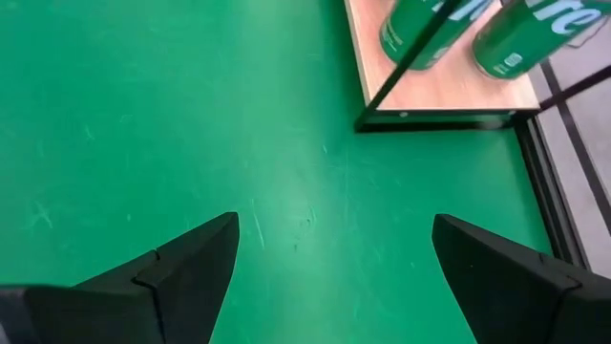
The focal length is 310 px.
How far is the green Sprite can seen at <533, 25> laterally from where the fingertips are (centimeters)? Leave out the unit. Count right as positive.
18.7
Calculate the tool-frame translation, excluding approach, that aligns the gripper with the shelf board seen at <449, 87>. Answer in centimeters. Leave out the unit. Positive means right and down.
13.2, -2.7
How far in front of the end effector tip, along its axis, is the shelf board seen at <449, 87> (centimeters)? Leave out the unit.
22.8
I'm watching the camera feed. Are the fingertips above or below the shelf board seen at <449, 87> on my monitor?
below
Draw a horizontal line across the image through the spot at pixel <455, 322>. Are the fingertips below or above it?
above
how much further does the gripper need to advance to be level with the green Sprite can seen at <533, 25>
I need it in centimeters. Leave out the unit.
20.3
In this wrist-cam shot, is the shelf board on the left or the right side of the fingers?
right
